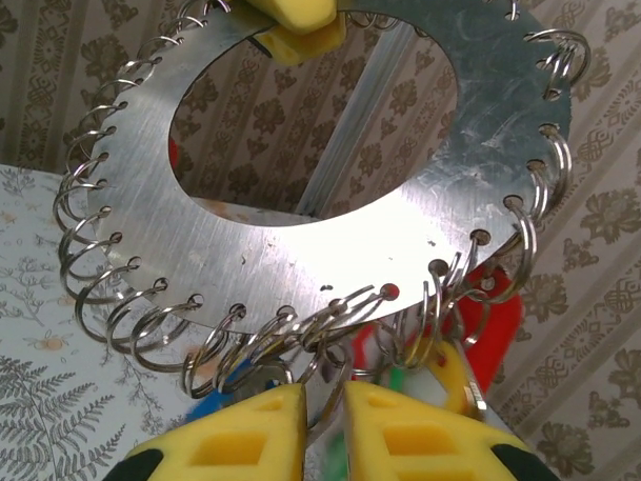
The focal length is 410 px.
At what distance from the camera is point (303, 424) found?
0.078 metres

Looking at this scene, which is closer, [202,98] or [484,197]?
[484,197]

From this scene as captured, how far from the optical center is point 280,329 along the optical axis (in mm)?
90

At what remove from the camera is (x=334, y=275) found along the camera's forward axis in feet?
0.304

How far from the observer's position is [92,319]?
0.388m

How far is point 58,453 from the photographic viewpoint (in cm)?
28.1

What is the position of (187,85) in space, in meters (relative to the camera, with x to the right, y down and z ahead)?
(-0.044, -0.052, 0.137)

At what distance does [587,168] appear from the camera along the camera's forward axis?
1.777 feet

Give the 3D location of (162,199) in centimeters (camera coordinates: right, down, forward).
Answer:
(-4.4, -1.1, 11.3)

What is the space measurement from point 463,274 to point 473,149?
0.105 ft

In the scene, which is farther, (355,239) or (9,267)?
(9,267)

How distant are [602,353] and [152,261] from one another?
577 mm

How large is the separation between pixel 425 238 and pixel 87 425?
0.324 meters

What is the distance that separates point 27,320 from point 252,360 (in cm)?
36.1

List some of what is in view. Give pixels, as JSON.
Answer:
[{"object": "keyring", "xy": [328, 245]}]

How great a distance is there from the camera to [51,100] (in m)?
0.596

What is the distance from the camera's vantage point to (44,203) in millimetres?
507

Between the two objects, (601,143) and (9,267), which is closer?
(9,267)
